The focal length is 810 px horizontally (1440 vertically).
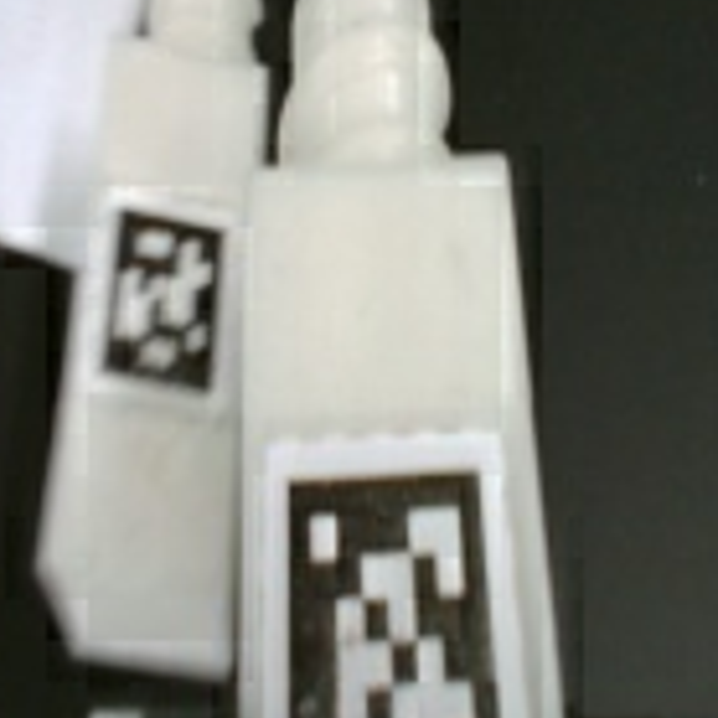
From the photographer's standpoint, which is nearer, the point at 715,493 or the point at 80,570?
the point at 80,570

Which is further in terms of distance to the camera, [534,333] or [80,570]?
[534,333]

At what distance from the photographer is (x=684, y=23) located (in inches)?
8.20

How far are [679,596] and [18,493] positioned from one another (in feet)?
0.441

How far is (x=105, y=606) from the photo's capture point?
5.14 inches

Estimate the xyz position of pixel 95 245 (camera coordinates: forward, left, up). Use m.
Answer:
(0.140, 0.046, 0.011)

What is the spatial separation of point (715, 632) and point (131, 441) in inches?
4.71

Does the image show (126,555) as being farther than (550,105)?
No

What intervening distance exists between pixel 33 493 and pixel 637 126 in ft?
0.475

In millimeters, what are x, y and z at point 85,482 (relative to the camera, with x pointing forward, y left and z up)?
(130, 44, -11)

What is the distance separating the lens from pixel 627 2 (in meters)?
0.208

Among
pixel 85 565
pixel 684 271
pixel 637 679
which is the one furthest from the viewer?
pixel 684 271

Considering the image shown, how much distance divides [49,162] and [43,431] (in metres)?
0.035

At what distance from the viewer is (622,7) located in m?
0.207

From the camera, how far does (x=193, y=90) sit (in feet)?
0.491

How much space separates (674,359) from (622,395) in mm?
14

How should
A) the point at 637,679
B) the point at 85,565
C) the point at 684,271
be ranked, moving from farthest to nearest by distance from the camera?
1. the point at 684,271
2. the point at 637,679
3. the point at 85,565

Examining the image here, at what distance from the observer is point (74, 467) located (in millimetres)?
131

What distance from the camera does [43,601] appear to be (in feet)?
0.505

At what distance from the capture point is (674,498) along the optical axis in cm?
17.7

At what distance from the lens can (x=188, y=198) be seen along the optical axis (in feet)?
0.473

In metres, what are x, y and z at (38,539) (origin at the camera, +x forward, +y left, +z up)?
(0.157, 0.062, -0.020)

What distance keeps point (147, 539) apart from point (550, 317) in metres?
0.096
